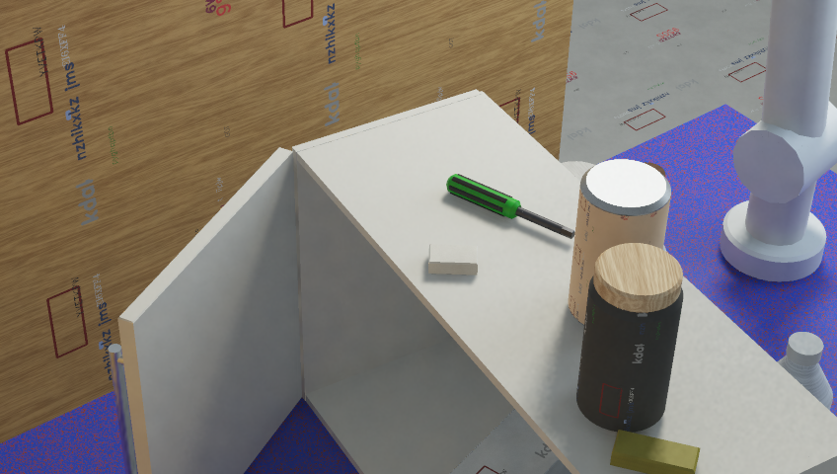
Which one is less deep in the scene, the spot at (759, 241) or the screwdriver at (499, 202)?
The screwdriver at (499, 202)
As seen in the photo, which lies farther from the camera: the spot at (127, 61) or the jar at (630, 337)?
The spot at (127, 61)
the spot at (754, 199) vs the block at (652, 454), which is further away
The spot at (754, 199)
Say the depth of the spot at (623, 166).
117 centimetres
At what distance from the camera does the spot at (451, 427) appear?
154 centimetres
